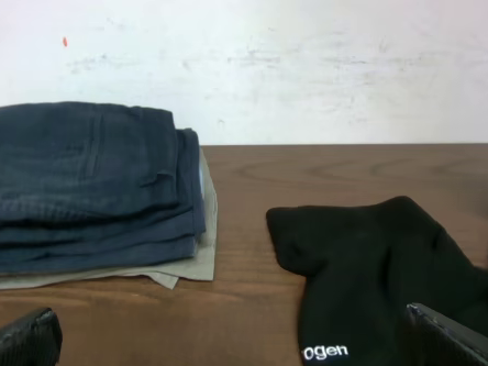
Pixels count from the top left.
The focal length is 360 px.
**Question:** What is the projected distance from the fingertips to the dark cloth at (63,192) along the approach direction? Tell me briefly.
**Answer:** Around 22.8 centimeters forward.

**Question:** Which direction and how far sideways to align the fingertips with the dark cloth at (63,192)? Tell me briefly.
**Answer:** About 15.5 centimeters to the left, I think.

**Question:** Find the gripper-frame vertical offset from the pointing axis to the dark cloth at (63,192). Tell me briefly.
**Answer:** Move 6.9 centimeters down.

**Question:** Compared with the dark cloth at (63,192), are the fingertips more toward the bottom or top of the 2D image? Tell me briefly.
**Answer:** The fingertips are nearer the bottom of the 2D image than the dark cloth at (63,192).

